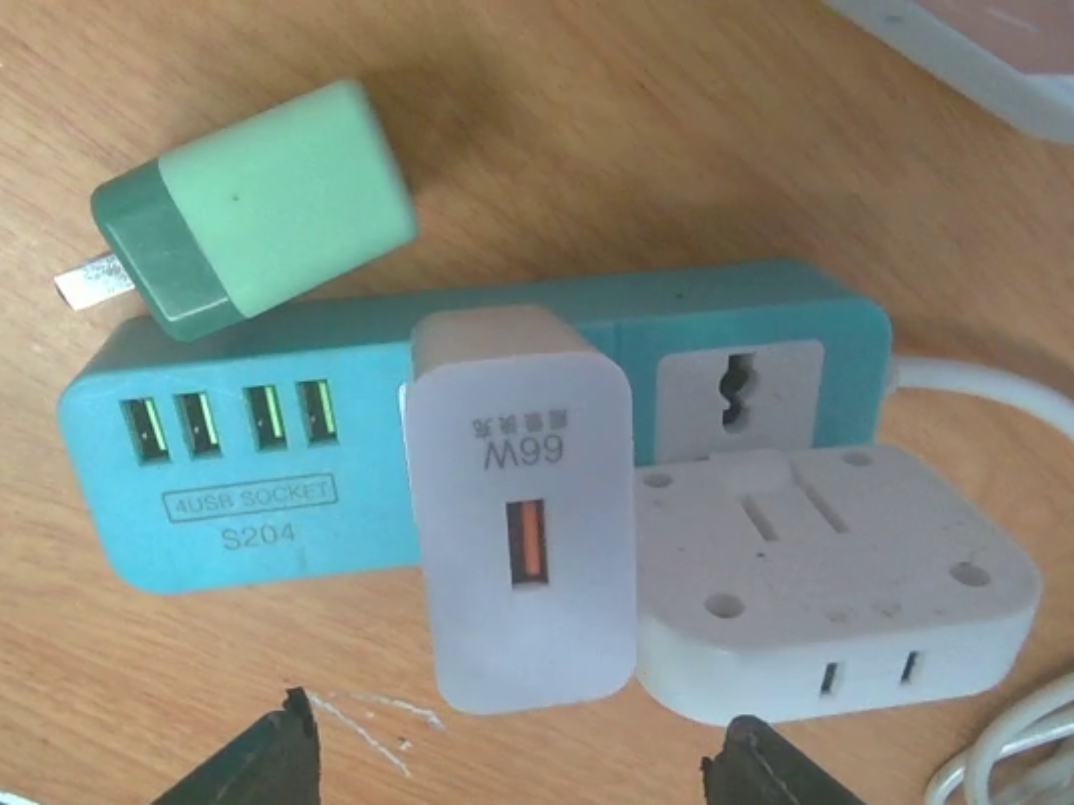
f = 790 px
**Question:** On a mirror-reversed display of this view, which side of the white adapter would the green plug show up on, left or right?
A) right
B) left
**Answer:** A

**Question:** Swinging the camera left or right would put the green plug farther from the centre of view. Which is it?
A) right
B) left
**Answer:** A

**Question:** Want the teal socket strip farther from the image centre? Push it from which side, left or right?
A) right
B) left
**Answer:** A

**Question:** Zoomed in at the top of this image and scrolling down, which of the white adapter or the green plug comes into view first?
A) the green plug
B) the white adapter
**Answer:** A

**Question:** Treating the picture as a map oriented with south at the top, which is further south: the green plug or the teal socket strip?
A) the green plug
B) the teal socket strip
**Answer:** A

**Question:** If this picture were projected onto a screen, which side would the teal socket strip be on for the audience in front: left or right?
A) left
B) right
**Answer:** A

